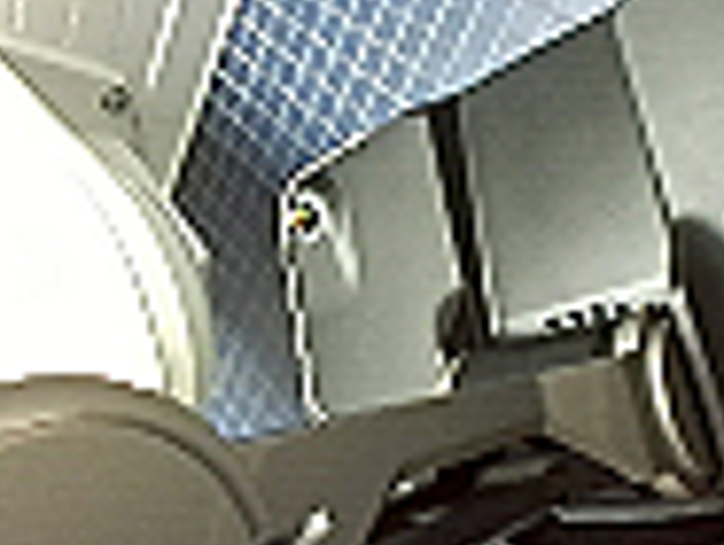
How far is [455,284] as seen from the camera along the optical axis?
1.986ft

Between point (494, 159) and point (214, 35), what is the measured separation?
2.547ft

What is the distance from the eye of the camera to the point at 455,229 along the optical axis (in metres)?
0.614

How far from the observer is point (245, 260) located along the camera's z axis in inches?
49.29

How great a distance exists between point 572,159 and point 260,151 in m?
0.733

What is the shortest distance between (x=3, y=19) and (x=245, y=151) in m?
0.396

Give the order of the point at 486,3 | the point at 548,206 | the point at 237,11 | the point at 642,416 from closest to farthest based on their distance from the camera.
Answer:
the point at 642,416 < the point at 548,206 < the point at 486,3 < the point at 237,11

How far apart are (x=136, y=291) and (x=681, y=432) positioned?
52.3 cm

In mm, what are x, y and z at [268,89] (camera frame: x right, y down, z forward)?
(-154, -307, 1155)

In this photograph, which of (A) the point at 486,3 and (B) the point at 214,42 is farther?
(B) the point at 214,42

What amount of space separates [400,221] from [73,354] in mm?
444

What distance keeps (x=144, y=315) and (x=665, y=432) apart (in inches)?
19.82

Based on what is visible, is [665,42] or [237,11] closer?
[665,42]

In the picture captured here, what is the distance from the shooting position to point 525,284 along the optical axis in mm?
586

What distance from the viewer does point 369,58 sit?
3.291 ft

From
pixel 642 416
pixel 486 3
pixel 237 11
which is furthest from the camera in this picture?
pixel 237 11

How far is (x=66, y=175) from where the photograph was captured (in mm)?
790

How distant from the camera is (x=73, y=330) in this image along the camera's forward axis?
831 mm

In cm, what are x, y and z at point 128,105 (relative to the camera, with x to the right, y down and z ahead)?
(-39.2, -28.4, 118.6)

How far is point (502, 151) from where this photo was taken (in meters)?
0.609

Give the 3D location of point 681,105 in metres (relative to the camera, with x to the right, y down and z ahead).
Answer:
(0.224, -0.118, 0.457)

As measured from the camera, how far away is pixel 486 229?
617mm

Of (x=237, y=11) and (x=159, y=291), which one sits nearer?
(x=159, y=291)
